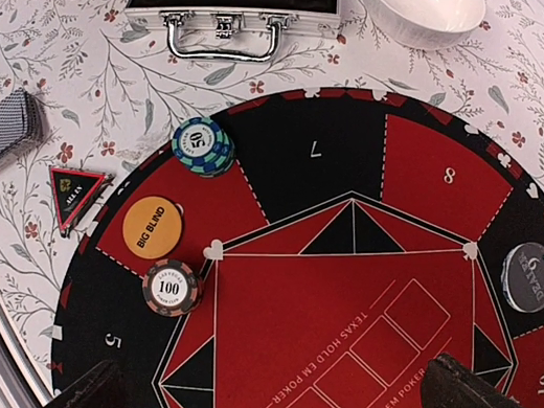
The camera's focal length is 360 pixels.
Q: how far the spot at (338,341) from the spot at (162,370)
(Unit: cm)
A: Looks like 13.2 cm.
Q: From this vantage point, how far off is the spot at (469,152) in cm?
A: It's about 27.7 cm away.
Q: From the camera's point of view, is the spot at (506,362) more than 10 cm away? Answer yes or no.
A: yes
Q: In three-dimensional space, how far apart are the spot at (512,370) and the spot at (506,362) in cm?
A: ~1.1 cm
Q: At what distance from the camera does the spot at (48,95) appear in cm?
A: Maybe 30.1 cm.
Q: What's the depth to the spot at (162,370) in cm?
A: The spot at (162,370) sits about 23.9 cm away.
